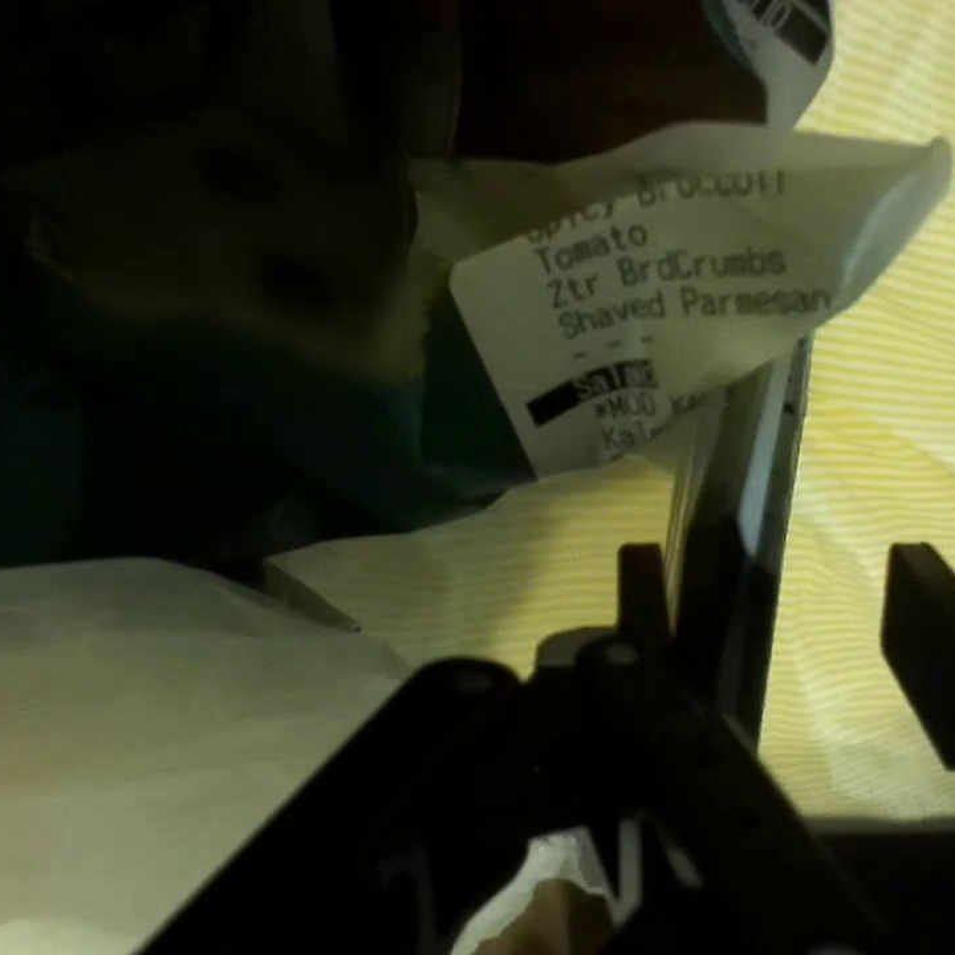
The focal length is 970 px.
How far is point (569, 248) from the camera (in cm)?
14.5
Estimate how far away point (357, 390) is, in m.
0.15
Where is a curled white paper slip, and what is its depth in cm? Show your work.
Location: (629, 307)
Opposite edges: (490, 376), (848, 139)
Apparent span = √((848 − 490)² + (376 − 139)²) = 429 px
Physical span ≈ 6.4 cm
Depth = focal length × physical span / apparent span = 970 × 6.4 / 429 = 14.5 cm
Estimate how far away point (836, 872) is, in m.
0.08
